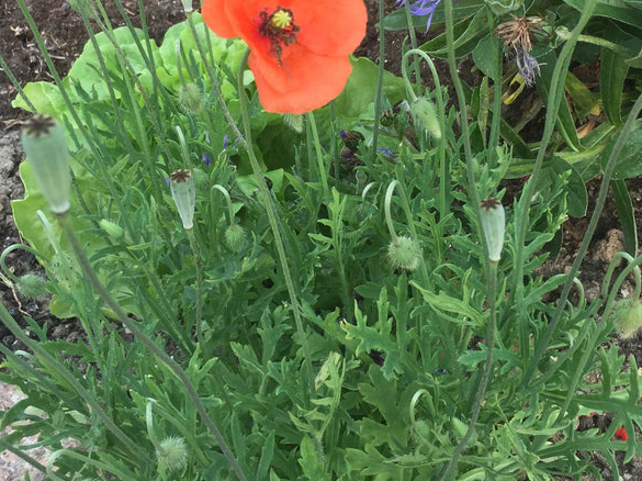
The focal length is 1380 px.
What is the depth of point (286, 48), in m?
0.510
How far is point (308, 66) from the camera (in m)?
0.510
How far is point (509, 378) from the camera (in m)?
0.583
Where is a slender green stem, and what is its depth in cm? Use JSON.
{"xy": [271, 220], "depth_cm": 50.1}
